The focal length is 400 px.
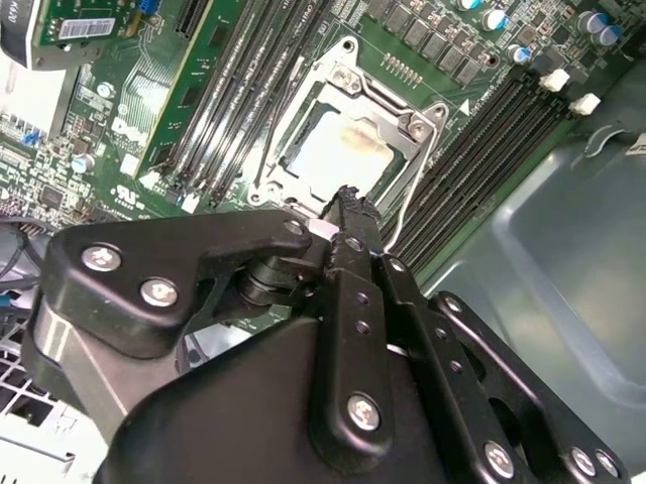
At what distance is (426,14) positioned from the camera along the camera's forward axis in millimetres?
180

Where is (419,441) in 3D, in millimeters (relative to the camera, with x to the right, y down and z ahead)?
(17, 36, 71)

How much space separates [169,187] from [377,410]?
0.597ft

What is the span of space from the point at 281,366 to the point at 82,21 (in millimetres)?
145

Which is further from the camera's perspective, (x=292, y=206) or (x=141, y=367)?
(x=292, y=206)

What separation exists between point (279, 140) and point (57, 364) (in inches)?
6.26

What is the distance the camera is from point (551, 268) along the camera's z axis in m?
0.18

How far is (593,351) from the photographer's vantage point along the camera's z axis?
142 mm

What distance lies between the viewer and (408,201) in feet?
0.67

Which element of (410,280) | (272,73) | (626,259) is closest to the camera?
(410,280)

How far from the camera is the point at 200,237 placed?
0.292 feet

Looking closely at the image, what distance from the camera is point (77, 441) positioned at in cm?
21.9

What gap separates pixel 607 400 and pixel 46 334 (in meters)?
0.16

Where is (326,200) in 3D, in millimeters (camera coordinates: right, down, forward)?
(3, -22, 221)

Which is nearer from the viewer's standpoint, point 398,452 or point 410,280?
point 398,452

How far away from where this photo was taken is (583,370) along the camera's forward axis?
141 mm

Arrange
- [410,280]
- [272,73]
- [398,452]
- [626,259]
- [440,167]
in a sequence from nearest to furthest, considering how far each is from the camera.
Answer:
[398,452]
[410,280]
[626,259]
[272,73]
[440,167]

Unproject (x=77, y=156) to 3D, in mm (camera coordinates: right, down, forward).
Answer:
(-133, -45, 216)

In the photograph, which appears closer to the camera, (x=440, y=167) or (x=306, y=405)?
(x=306, y=405)

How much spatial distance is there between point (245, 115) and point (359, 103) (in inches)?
2.29

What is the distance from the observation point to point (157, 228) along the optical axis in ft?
0.28

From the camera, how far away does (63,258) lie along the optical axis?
0.07 metres

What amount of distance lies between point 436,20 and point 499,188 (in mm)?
94
